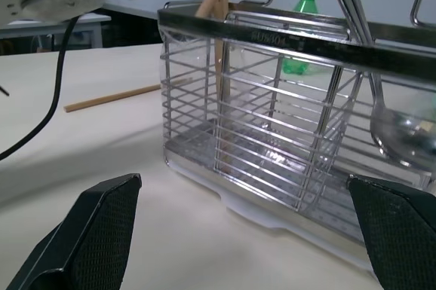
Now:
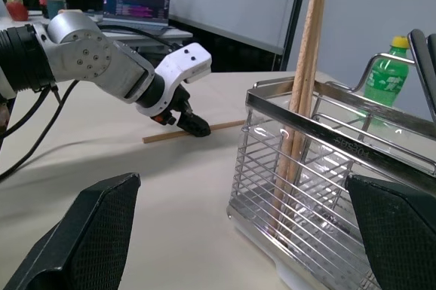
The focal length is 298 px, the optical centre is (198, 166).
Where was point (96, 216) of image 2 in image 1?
on the gripper
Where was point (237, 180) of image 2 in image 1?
[168, 118]
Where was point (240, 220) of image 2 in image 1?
[179, 162]
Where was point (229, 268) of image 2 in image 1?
[175, 210]
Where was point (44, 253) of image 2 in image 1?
on the gripper
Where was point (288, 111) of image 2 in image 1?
[203, 17]
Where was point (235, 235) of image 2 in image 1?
[177, 180]
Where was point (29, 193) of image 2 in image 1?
out of view
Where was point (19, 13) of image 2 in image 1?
out of view
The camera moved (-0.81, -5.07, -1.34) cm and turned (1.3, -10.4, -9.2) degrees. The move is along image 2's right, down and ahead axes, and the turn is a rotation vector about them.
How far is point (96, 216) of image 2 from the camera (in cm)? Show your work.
In image 1: it moves with the camera, so can't triangulate
Estimated depth ≈ 6.8 cm
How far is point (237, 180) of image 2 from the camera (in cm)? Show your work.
In image 1: (168, 118)
Lens distortion: small
With the camera's turn undone = (168, 118) rotated by (-1.3, 10.4, 9.2) degrees = (230, 125)
Shift in y = 125 - 180 = -55 px
Pixels from centre = 125 - 166 = -41 px
Depth = (focal length × move down - pixels from centre × move ahead) / shift = (298 × (-5.07) - (-41) × (-1.34)) / (-55) = (-1510.86 - 54.94) / (-55) = -1565.8 / (-55) = 28.5 cm
